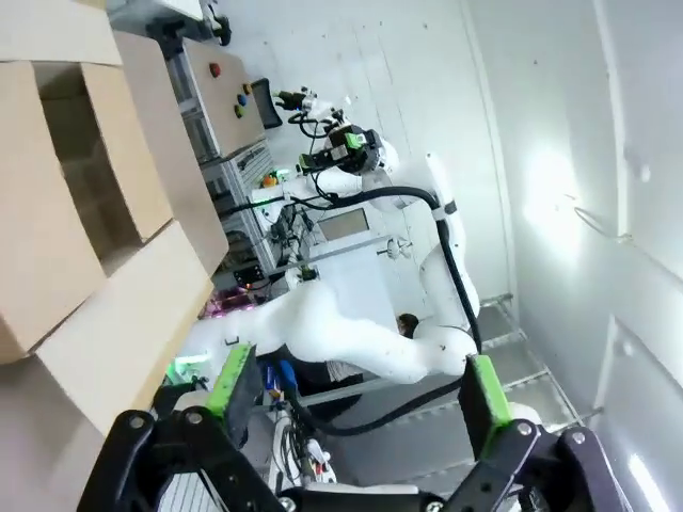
Measured from the camera, pixel x=662, y=400 is 5.8ft away.
Measured from the camera, pixel x=577, y=27 is 5.7ft away.
Measured from the camera, pixel x=514, y=41 is 8.0ft away.
Measured from the camera, pixel x=480, y=44 is 9.5ft away.
Measured from the camera, pixel x=296, y=250 is 7.7ft away.
Measured from the camera, pixel x=524, y=387 is 10.6ft away.
From the viewpoint of this photo, pixel x=348, y=305 is 6.9ft away.
